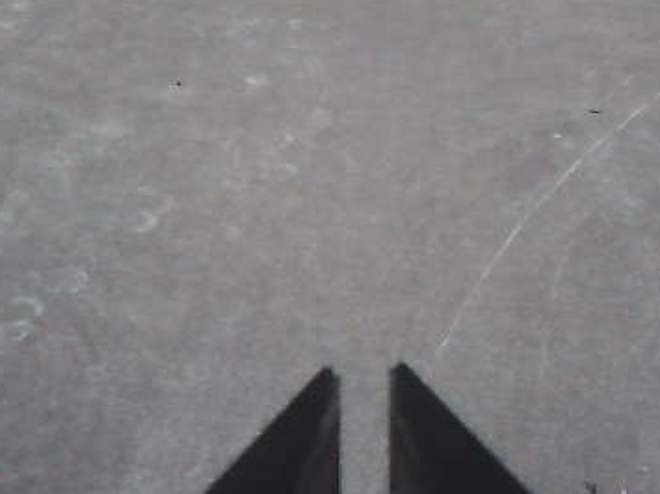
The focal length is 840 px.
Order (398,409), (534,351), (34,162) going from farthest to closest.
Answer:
(34,162)
(534,351)
(398,409)

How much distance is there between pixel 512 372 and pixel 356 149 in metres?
0.155

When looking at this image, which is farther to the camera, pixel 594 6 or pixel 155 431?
pixel 594 6

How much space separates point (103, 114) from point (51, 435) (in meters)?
0.201

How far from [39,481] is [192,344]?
0.220 ft

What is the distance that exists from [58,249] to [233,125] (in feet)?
0.394

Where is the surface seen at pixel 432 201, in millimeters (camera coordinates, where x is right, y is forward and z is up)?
(46, 375, 20)

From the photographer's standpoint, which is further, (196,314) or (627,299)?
(627,299)

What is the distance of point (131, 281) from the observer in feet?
1.045

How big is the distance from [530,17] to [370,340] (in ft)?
1.132

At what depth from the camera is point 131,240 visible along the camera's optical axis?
33.8cm

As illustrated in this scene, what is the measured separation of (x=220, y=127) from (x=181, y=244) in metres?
0.098

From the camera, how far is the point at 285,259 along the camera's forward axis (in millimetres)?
335

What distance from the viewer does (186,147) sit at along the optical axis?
398 mm

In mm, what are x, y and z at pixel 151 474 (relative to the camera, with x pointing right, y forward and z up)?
(-52, 251, -66)

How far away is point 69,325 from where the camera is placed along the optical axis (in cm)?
29.8

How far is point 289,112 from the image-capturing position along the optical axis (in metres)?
0.431

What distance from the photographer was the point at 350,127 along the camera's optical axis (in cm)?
42.5

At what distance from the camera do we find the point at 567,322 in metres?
0.315

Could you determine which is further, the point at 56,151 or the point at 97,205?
the point at 56,151

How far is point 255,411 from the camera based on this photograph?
272 millimetres

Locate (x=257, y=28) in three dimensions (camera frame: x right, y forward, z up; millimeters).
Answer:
(-45, 515, 136)

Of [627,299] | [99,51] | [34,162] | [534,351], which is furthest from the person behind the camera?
[99,51]
